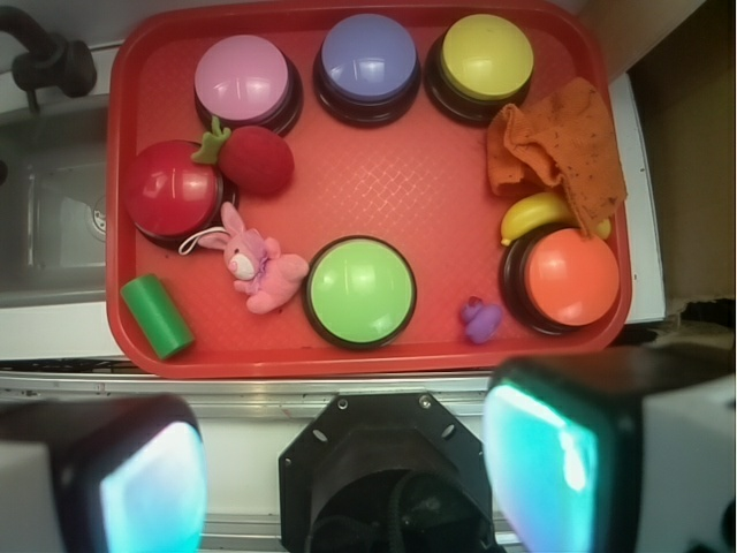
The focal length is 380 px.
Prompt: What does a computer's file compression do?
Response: It encodes data more efficiently so that a file takes up less storage space.

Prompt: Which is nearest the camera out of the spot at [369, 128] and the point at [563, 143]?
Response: Should be the point at [563, 143].

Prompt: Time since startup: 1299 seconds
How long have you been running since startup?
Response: I have been running for 1299 seconds since startup.

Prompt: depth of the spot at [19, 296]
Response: Depth: 31.2 cm.

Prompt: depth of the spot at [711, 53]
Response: 24.8 cm or so.

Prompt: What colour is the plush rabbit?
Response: Pink.

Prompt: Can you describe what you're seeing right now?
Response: I see a red tray beside a sink, holding six round coloured buttons, a plush rabbit, a cloth and several small toys, with my gripper at the bottom of the view.

